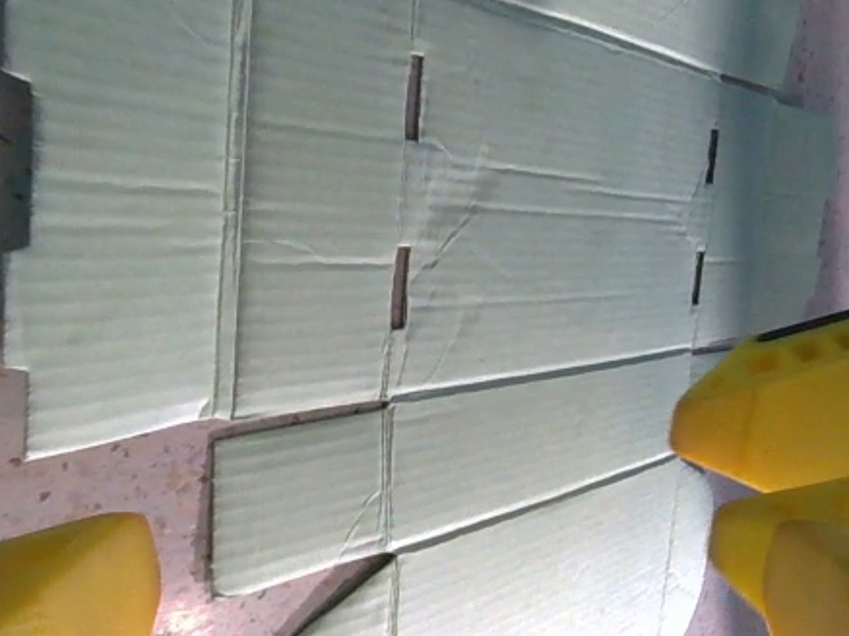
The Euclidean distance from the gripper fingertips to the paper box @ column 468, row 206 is 11.7 cm.
